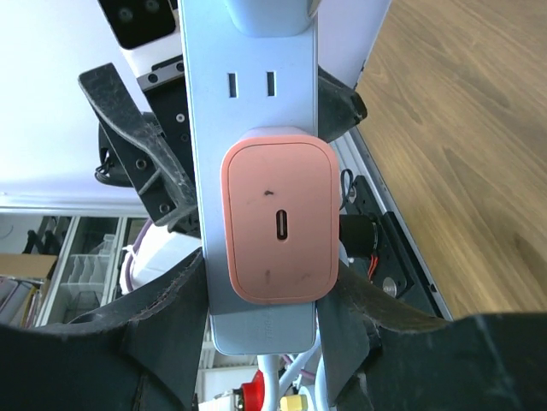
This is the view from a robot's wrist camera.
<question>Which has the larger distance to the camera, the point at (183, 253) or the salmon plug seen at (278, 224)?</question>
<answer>The point at (183, 253)</answer>
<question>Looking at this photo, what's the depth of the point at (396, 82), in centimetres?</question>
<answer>44.9 cm</answer>
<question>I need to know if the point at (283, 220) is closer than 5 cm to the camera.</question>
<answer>No</answer>
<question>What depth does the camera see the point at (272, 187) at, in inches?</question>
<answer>3.6 in</answer>
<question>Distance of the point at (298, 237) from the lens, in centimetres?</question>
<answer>9.6 cm</answer>
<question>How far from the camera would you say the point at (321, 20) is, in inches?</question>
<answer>20.8 in</answer>
